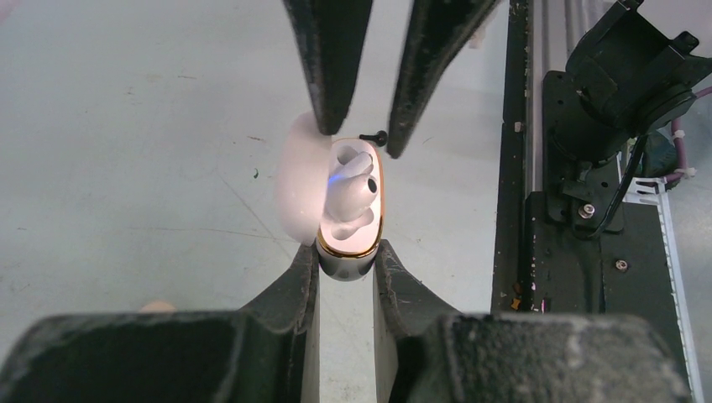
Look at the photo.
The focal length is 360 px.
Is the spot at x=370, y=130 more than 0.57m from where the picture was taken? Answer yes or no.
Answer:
No.
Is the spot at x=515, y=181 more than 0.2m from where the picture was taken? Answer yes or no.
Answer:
Yes.
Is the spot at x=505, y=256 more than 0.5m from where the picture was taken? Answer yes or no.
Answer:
No.
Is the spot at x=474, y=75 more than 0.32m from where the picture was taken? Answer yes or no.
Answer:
Yes.
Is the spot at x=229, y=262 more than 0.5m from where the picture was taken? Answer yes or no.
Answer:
No.
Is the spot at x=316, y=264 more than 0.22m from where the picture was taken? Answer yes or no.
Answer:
No.
